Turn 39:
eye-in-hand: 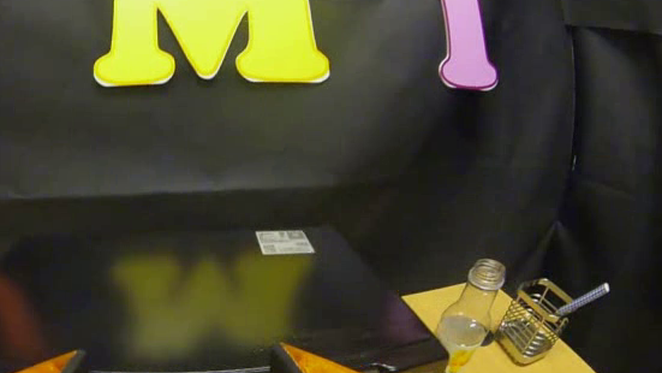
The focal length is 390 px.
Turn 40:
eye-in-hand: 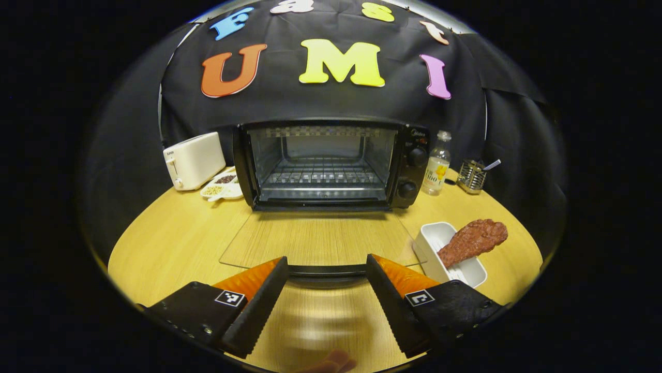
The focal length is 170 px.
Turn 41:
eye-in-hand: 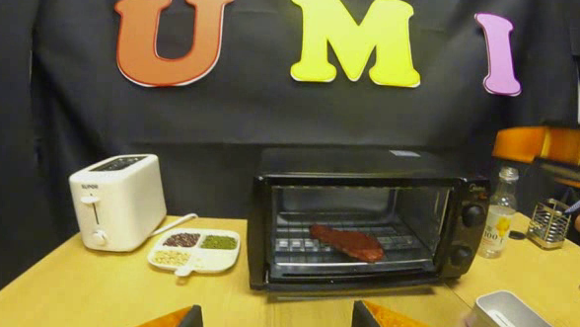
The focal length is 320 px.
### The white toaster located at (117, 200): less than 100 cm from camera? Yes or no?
Yes.

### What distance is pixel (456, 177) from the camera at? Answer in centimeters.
37.3 cm.

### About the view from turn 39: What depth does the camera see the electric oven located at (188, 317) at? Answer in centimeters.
20.2 cm.

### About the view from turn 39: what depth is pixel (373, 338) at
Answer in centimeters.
20.7 cm.

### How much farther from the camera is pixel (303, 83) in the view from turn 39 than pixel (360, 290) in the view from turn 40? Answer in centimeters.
33.5 cm.

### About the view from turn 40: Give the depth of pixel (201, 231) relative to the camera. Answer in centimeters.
24.5 cm.

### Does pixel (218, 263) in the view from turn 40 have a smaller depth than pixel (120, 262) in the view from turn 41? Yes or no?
Yes.

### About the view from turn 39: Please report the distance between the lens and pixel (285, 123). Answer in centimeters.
50.6 cm.

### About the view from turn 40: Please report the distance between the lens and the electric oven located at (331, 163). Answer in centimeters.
44.0 cm.

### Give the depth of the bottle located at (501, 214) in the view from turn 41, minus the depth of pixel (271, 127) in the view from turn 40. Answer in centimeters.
23.4 cm.

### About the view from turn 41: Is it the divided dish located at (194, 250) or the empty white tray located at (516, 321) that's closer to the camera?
The empty white tray.

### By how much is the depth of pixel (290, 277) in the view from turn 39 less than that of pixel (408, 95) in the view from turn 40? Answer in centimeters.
22.7 cm.

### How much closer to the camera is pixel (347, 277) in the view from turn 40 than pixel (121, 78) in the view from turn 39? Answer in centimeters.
23.1 cm.

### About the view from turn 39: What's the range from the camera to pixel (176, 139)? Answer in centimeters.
44.7 cm.

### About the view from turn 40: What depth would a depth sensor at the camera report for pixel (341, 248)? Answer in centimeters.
23.7 cm.

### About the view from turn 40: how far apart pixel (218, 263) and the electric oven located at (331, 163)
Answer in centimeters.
37.1 cm.

